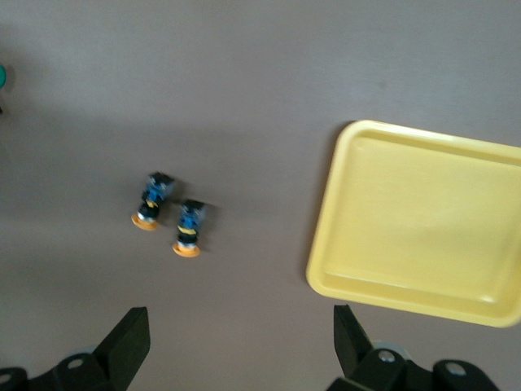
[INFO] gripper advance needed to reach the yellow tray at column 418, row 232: 0.31 metres.
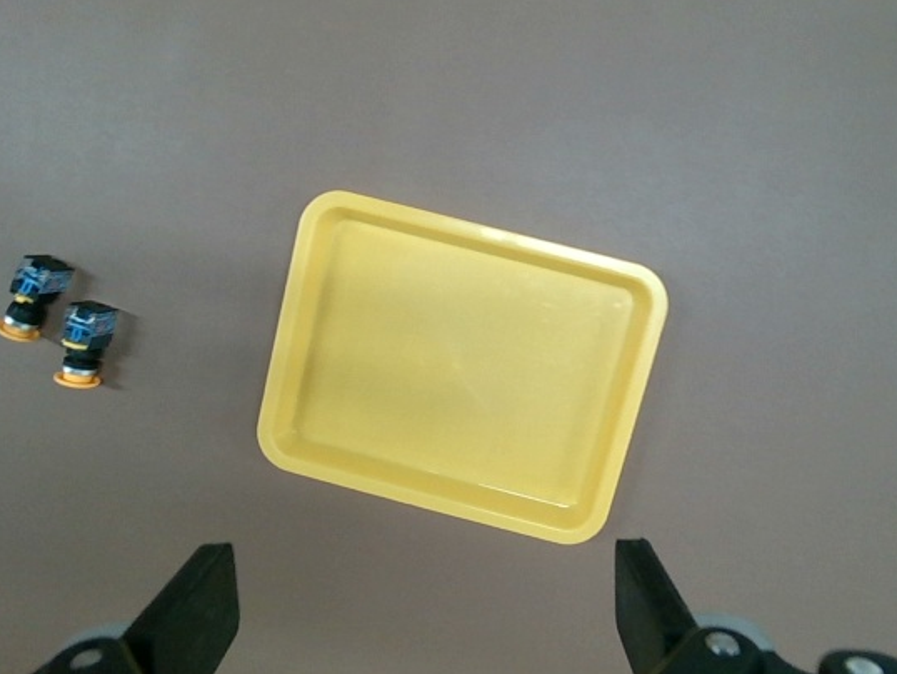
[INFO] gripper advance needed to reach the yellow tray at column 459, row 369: 0.44 metres.
